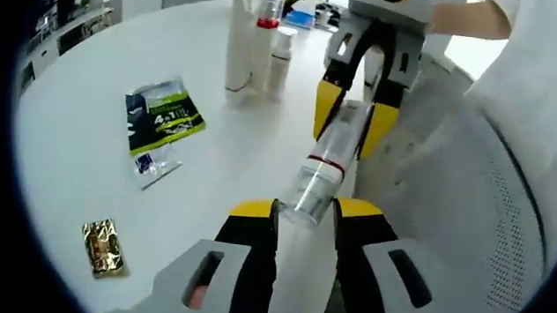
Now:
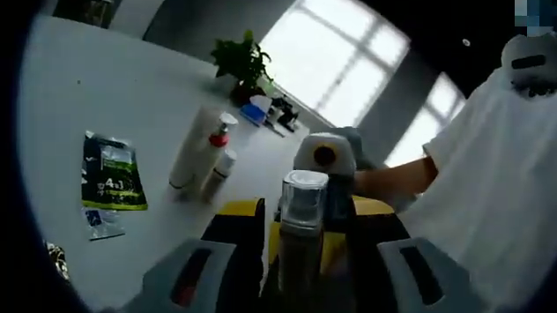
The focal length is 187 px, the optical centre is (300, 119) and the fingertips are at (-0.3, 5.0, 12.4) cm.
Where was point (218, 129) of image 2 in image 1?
[264, 10]
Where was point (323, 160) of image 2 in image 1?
out of view
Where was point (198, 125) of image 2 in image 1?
[240, 7]
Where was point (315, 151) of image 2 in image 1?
out of view
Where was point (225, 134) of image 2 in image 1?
[273, 15]
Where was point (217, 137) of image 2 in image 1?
[265, 20]
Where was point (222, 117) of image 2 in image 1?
out of view
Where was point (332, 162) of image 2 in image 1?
out of view
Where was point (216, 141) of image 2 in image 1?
[266, 24]
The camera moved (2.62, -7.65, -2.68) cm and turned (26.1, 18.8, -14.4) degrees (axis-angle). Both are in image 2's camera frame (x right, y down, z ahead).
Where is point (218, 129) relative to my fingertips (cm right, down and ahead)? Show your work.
Match in image 1: (264, 10)
Lens distortion: too large to triangulate
Depth by eye ≈ 28.1 cm
Right of the camera ≈ -13.3 cm
Down from the camera ≈ 1.5 cm
Offset = (right, down, depth) - fingertips = (-13.3, 1.5, 28.1) - (-0.3, 5.0, 12.4) = (-13.0, -3.5, 15.7) cm
If I closed now, would that point be between the fingertips? no
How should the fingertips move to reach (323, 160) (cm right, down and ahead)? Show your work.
Match in image 1: out of view, so can't triangulate
Depth by eye ≈ 21.8 cm
Right of the camera = (x - centre x) · depth / focal length = (323 - 300) · 21.8 / 187 = 2.7 cm
Down from the camera = (y - centre y) · depth / focal length = (160 - 119) · 21.8 / 187 = 4.8 cm
Offset = (right, down, depth) - fingertips = (2.7, 4.8, 21.8) - (-0.3, 5.0, 12.4) = (3.0, -0.2, 9.4) cm
If I closed now, would that point be between the fingertips? no
